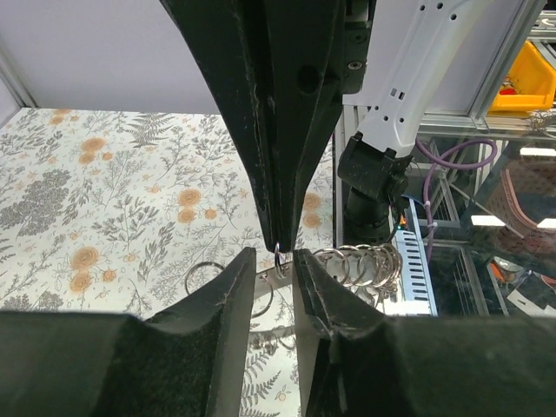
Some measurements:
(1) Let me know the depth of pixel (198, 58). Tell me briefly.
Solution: Close to 10.5 centimetres.
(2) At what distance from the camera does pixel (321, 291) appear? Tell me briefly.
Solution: Roughly 9.3 centimetres from the viewpoint.
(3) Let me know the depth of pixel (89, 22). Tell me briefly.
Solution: Roughly 65.4 centimetres from the viewpoint.
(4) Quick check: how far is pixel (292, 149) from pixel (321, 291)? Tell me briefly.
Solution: Looks like 5.5 centimetres.
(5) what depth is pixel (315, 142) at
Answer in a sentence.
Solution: Its depth is about 15.3 centimetres.
